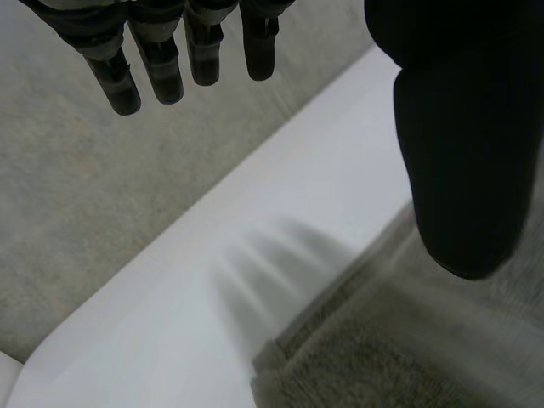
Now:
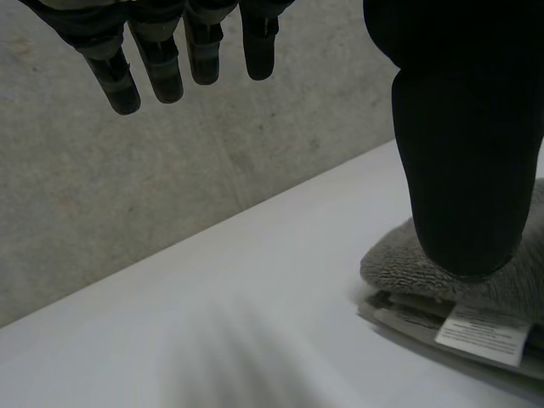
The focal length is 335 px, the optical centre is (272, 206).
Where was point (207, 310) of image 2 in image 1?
[317, 227]
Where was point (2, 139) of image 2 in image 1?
out of view
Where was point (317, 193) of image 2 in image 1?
[380, 67]
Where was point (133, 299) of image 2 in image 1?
[205, 246]
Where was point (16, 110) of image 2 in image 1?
out of view
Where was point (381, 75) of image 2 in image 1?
out of view
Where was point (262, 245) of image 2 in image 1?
[342, 139]
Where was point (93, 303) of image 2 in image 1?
[157, 265]
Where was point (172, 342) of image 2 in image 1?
[290, 277]
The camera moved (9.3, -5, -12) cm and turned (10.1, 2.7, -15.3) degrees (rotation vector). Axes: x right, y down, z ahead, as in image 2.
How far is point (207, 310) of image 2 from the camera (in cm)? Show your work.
Same point in image 1: (317, 227)
Lens distortion: small
With the camera's turn undone = (317, 227) rotated by (-10.1, -2.7, 15.3) degrees = (287, 296)
Parallax in x = 287 − 207 = 80 px
Pixels from centre = 287 − 272 = 15 px
Depth = (focal length × move right − pixels from centre × move ahead) / parallax = (335 × 9.3 − 15 × (-12)) / 80 = (3115.5 − (-180)) / 80 = 3295.5 / 80 = 41.2 cm
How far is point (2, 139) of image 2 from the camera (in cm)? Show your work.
Same point in image 1: out of view, so can't triangulate
Depth by eye ≈ 54.0 cm
